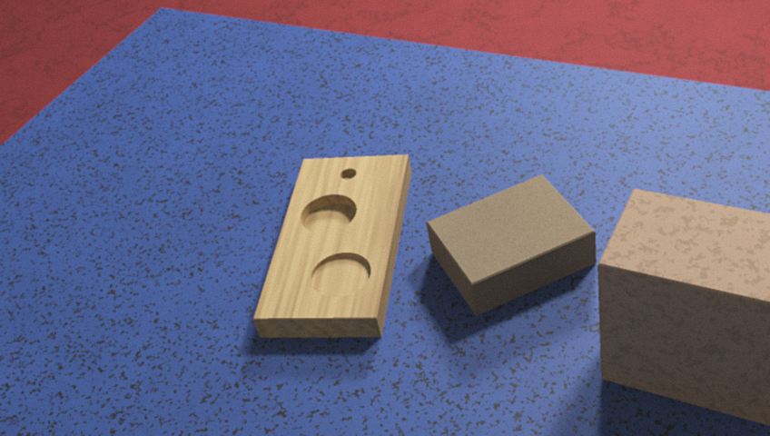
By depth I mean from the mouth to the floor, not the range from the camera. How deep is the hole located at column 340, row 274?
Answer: 0.3 cm
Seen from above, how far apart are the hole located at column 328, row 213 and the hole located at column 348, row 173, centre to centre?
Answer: 3.7 cm
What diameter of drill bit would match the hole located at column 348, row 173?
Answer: 1.1 cm
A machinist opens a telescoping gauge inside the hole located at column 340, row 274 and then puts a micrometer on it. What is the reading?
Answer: 3.5 cm
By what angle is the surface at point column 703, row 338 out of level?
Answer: 90 deg
